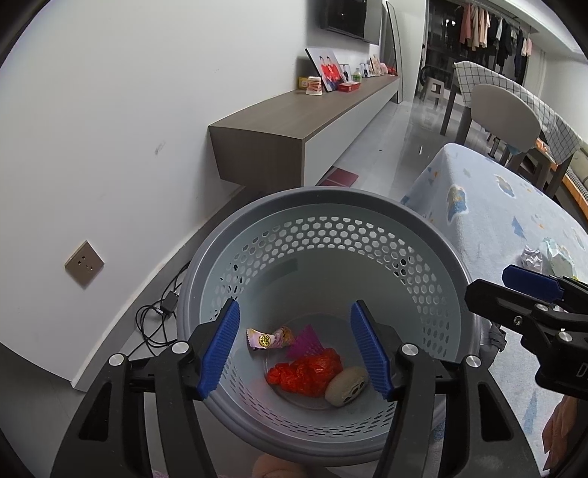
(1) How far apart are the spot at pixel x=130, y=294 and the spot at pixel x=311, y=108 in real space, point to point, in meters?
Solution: It's about 0.830 meters.
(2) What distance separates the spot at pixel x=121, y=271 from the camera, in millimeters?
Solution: I'd estimate 497 millimeters.
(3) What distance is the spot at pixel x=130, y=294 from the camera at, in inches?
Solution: Depth: 21.3 inches.
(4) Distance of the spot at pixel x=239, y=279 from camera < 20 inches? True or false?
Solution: true
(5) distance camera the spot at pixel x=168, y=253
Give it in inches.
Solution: That's 25.6 inches.
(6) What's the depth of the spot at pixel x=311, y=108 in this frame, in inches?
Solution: Estimated at 27.6 inches.
